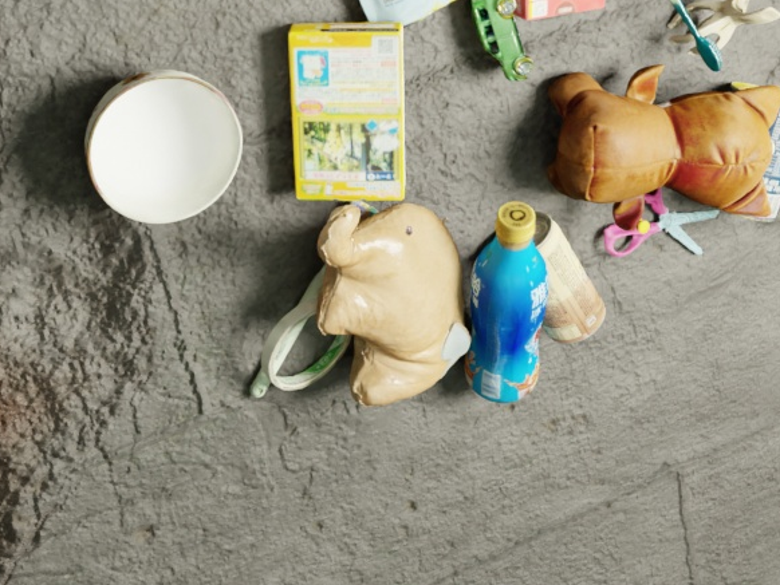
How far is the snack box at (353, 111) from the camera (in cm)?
95.4
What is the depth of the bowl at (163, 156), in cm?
90.3
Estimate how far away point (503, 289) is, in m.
0.99
